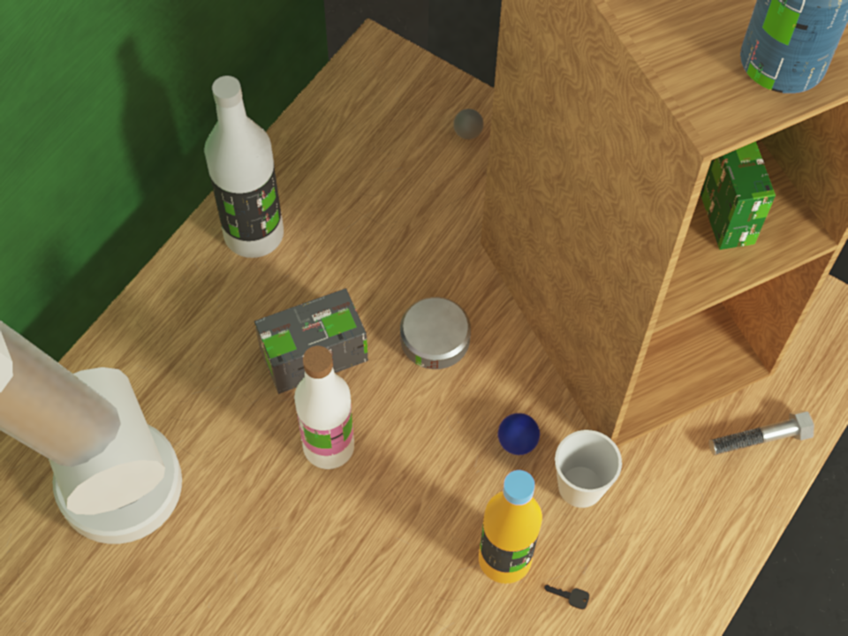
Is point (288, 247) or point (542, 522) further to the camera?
point (288, 247)

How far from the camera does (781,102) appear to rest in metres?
1.13

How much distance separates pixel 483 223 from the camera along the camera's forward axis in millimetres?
1736

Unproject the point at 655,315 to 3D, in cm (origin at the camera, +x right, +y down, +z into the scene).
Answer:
(22.1, -0.2, 134.8)

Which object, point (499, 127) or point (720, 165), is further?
point (499, 127)

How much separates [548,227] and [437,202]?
1.043 feet

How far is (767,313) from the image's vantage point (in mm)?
1633

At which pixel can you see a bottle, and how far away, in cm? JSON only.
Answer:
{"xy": [243, 176], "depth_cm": 160.7}

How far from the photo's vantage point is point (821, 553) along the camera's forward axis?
2.54 m

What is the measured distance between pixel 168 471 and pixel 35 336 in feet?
1.06

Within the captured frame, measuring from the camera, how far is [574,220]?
56.43 inches

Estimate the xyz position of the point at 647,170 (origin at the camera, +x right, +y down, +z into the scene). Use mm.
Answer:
(192, -127, 1217)

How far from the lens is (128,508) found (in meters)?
1.58

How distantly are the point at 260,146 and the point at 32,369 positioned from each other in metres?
0.43

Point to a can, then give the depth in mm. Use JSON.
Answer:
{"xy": [435, 333], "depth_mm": 1684}

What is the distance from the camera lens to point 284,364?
5.322ft

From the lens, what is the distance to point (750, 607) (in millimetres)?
2496

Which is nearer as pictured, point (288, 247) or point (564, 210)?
point (564, 210)

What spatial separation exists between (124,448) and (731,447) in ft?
2.26
